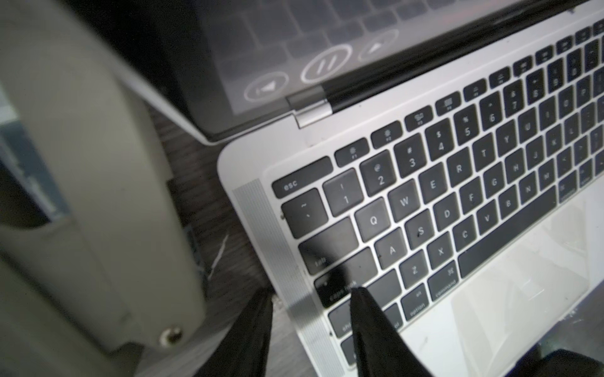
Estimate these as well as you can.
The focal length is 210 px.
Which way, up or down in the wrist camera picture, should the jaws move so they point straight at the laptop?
Up, toward the laptop.
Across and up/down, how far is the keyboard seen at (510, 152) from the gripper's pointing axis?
It's 11.9 cm right and 4.6 cm up.
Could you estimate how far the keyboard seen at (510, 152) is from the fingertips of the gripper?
Around 14.0 cm, I'd say.
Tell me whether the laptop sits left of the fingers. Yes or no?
no
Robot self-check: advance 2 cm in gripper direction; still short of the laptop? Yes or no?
yes
